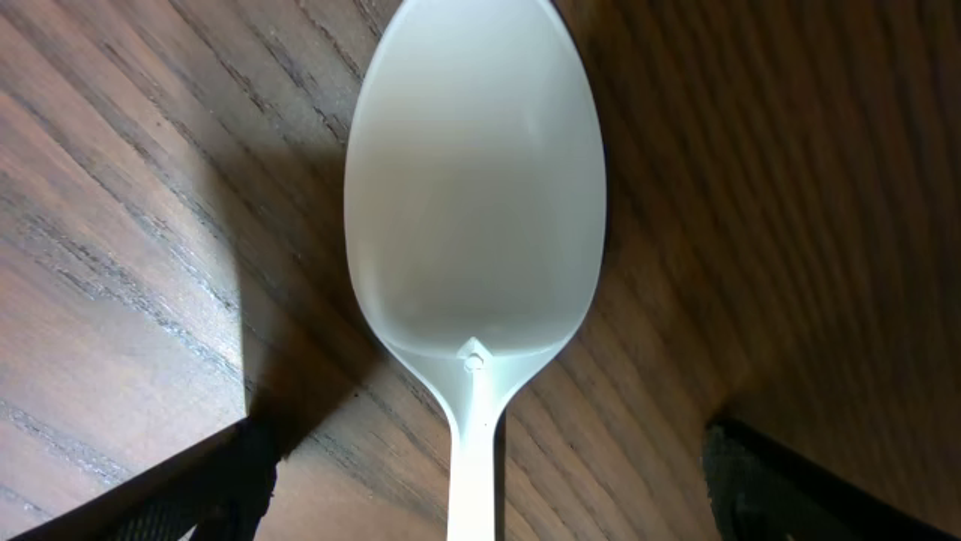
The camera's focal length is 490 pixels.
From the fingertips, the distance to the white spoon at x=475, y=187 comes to 5.2 cm.
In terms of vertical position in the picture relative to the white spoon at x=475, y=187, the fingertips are further down.
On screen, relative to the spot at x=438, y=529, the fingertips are higher.
